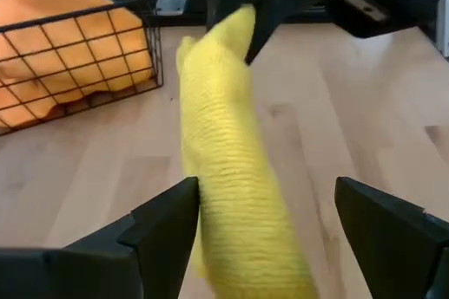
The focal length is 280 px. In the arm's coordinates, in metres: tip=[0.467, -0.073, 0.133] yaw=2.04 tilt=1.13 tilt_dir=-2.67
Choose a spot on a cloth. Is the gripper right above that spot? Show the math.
Cloth: at (254, 263)
Going straight down, the gripper lands at: (268, 194)
Offset right in the image ≈ -0.006 m
Offset up in the image ≈ -0.027 m
Image right, in the arm's axes = (cos(yaw), sin(yaw)) = (cos(2.04), sin(2.04)) = (-0.452, 0.892)
Image up, in the arm's axes = (-sin(yaw), cos(yaw)) = (-0.892, -0.452)
Move = offset right × image right + offset up × image up = -0.006 × (-0.452, 0.892) + (-0.027) × (-0.892, -0.452) = (0.027, 0.007) m
Target = tip + move = (0.467, -0.073) + (0.027, 0.007) = (0.494, -0.066) m
Length of the move = √(0.027² + 0.007²) = 0.028 m
Lined up (within 0.02 m)? 0.028 ≥ 0.02, so no
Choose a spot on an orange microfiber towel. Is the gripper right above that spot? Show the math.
Orange microfiber towel: at (26, 3)
Going straight down, the gripper lands at: (268, 194)
Offset right in the image ≈ -0.226 m
Offset up in the image ≈ 0.233 m
Image right, in the arm's axes = (cos(yaw), sin(yaw)) = (cos(2.04), sin(2.04)) = (-0.452, 0.892)
Image up, in the arm's axes = (-sin(yaw), cos(yaw)) = (-0.892, -0.452)
Move = offset right × image right + offset up × image up = -0.226 × (-0.452, 0.892) + 0.233 × (-0.892, -0.452) = (-0.106, -0.307) m
Target = tip + move = (0.467, -0.073) + (-0.106, -0.307) = (0.361, -0.380) m
Length of the move = √((-0.106)² + (-0.307)²) = 0.325 m
Lined up (within 0.02 m)? 0.325 ≥ 0.02, so no
